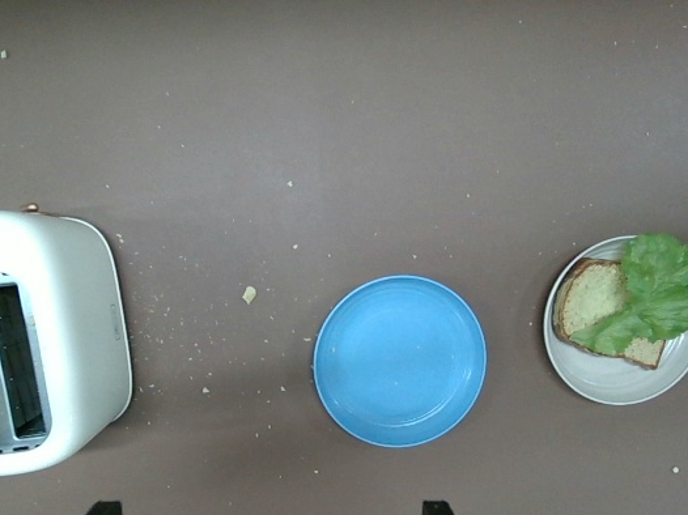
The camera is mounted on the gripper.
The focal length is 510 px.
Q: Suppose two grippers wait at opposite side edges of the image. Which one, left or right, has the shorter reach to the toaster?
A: left
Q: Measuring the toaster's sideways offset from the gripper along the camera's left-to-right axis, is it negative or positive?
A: negative
